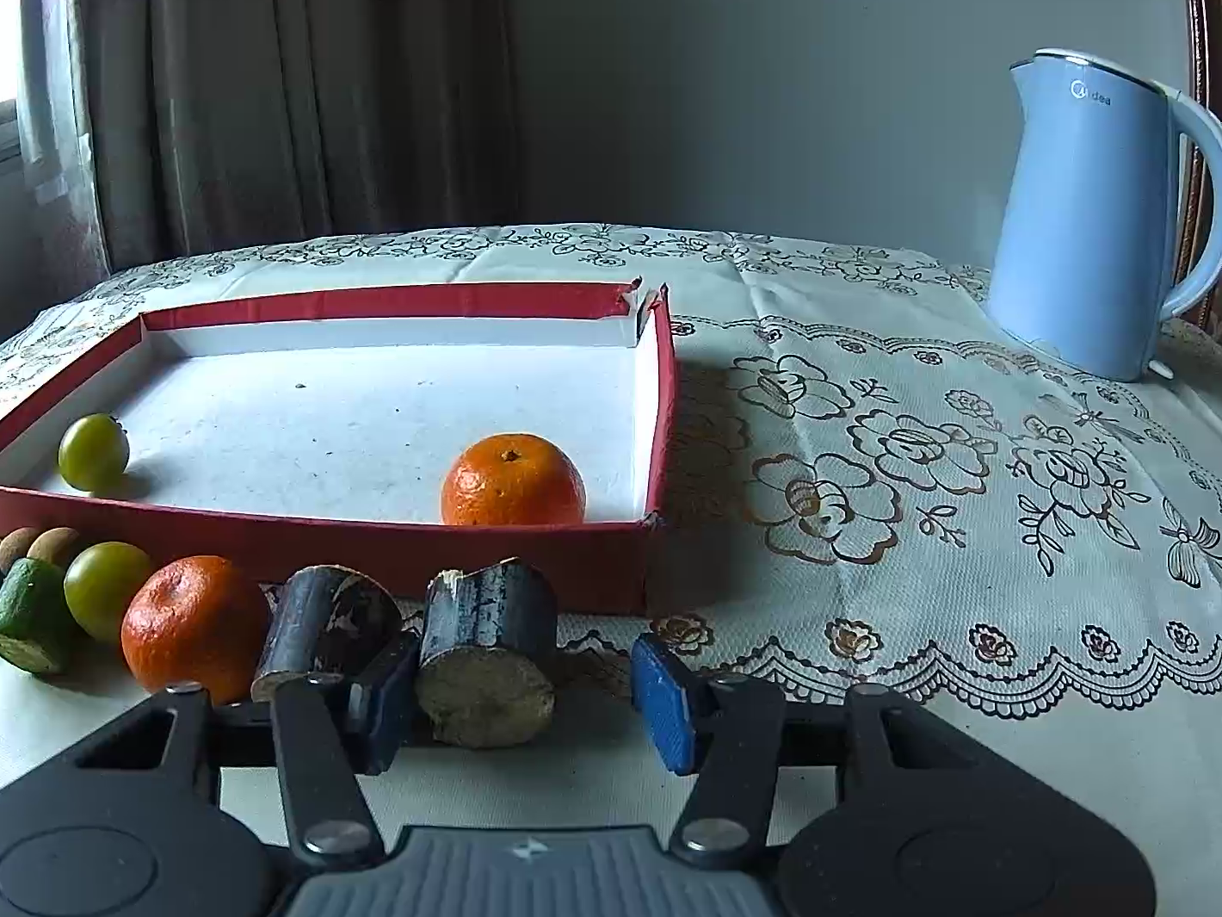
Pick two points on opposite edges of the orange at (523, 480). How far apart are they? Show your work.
Actual span ~ 4.0 cm
Edges: (445, 480), (582, 480)
Span in pixels = 582 - 445 = 137 px
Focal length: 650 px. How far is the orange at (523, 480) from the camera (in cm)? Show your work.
Distance = focal length * actual span / span in pixels = 650 * 4.0 / 137 = 19.0 cm
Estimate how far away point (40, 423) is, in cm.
27.1
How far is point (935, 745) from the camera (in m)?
0.068
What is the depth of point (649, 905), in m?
0.048
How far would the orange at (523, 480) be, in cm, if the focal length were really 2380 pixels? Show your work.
Distance = focal length * actual span / span in pixels = 2380 * 4.0 / 137 = 69.5 cm
